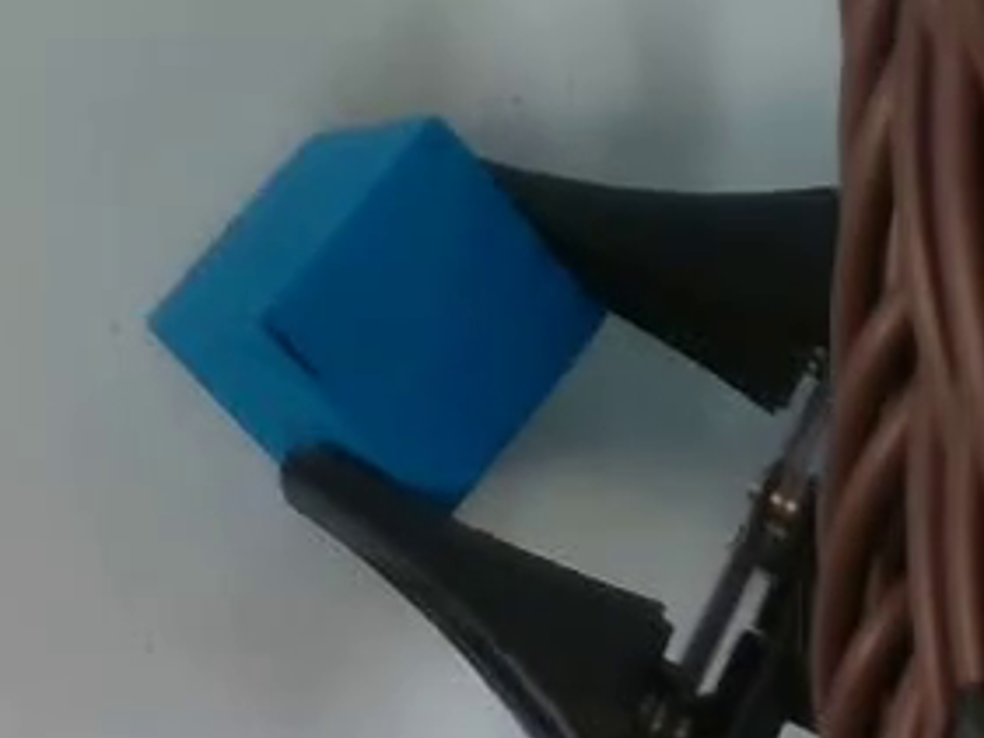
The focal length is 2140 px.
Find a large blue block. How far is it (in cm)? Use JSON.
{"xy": [383, 313], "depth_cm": 35.5}
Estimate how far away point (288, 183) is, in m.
0.39
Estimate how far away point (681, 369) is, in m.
0.44
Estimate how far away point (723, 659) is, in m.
0.35
